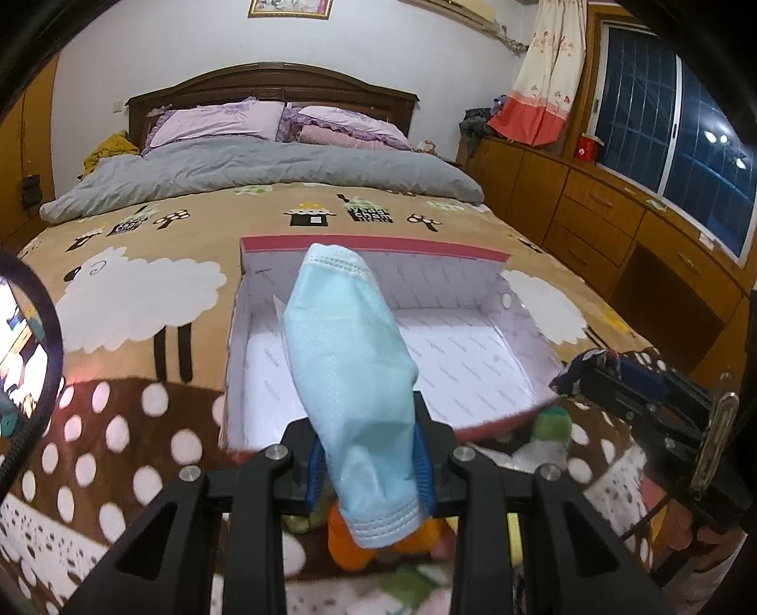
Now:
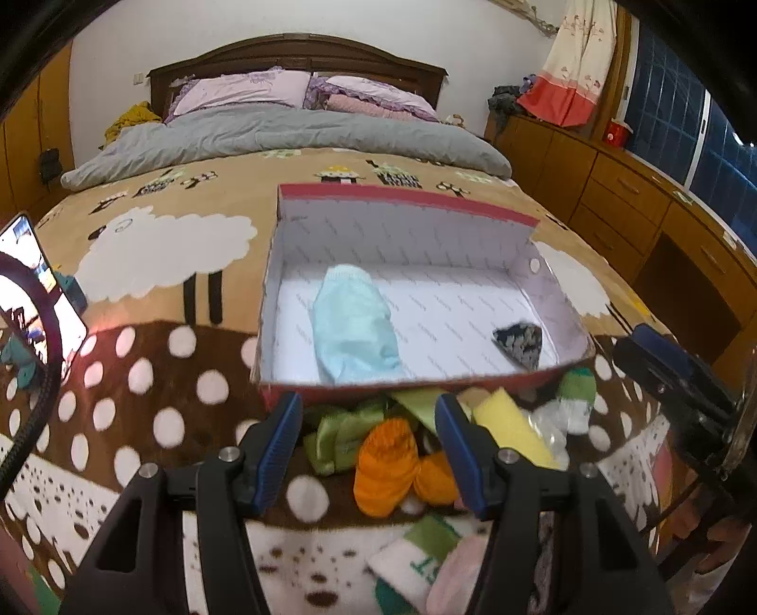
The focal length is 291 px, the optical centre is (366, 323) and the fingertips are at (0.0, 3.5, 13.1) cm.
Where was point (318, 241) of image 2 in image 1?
[283, 292]
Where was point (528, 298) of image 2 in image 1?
[501, 334]
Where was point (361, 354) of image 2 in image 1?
[329, 409]
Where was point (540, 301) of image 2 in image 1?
[513, 337]
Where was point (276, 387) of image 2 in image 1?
[244, 453]
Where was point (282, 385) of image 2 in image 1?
[251, 449]
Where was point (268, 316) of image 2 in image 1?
[235, 376]
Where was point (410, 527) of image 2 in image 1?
[386, 577]
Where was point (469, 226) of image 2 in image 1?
[437, 267]
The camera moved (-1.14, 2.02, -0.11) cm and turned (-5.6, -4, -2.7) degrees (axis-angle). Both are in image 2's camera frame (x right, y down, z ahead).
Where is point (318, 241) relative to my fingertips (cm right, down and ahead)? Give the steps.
Match in image 1: (283, 292)
Lens distortion: too large to triangulate
Depth ~ 27.2 cm
Right of the camera ~ -4.7 cm
Down from the camera ~ -8.0 cm
From the fingertips = (right, down, depth) - fingertips = (-4.7, -8.0, 27.2) - (0.0, 3.5, 13.1) = (-4.7, -11.5, 14.1) cm
Between the fingers? no
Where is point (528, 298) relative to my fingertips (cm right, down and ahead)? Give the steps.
Match in image 1: (501, 334)
Lens distortion: too large to triangulate
Depth ~ 30.0 cm
Right of the camera ~ 19.0 cm
Down from the camera ~ -2.9 cm
From the fingertips = (right, down, depth) - fingertips = (19.0, -2.9, 30.0) - (0.0, 3.5, 13.1) = (19.0, -6.4, 16.9) cm
Between the fingers? no
